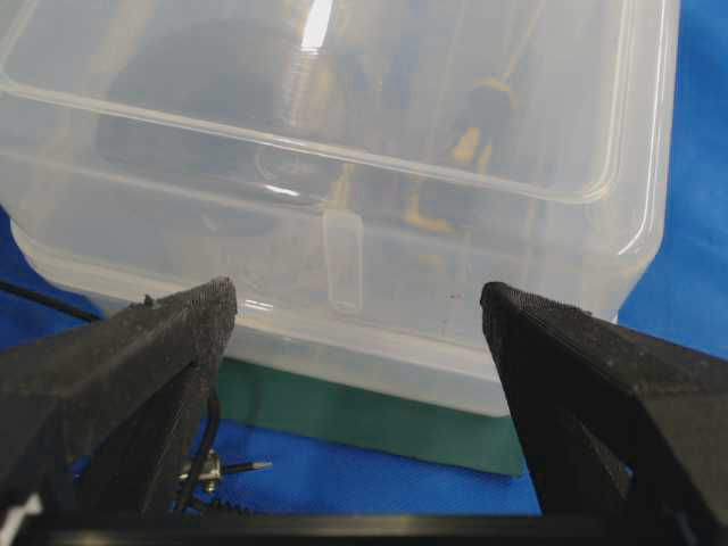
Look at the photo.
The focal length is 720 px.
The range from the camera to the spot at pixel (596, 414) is 10.3cm.
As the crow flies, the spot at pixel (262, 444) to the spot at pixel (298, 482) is 2.0cm.
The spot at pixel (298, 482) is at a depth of 26.4cm.
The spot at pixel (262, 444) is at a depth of 27.0cm.
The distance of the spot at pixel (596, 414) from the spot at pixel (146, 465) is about 7.7cm.
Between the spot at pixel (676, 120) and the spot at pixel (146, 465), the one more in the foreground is the spot at pixel (146, 465).
